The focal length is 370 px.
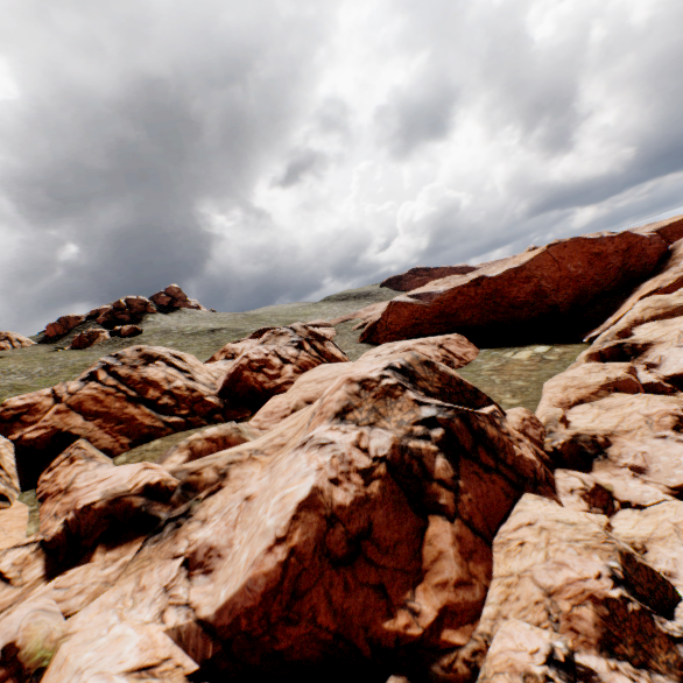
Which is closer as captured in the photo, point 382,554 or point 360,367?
point 382,554

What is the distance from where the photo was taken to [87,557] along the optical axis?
15.2m

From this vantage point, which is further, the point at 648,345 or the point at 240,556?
the point at 648,345

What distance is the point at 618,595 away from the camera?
8613 millimetres

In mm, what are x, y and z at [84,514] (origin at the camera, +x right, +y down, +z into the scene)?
(-11208, 7564, 16154)

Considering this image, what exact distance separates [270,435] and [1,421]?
22093mm

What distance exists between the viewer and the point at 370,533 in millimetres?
10686

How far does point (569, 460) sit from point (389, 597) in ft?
37.7

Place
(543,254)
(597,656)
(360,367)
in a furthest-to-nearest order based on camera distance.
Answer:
(543,254) > (360,367) > (597,656)

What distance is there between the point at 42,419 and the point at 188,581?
22.9 metres

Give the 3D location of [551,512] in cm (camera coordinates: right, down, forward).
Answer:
(645, 526, 1162)

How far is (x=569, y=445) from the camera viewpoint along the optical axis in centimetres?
1708

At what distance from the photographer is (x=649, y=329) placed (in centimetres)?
2774

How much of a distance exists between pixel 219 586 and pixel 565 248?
162 ft

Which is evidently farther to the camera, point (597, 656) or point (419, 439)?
point (419, 439)

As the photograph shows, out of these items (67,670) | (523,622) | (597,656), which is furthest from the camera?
(67,670)

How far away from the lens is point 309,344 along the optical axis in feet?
127

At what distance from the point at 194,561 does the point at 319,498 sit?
6.28 m

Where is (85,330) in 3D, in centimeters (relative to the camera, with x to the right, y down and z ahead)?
(-5179, -213, 7458)

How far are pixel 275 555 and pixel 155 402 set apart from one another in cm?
2464

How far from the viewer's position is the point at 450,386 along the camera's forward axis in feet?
59.6

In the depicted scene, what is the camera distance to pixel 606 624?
829 cm

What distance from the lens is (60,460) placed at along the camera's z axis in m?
24.5
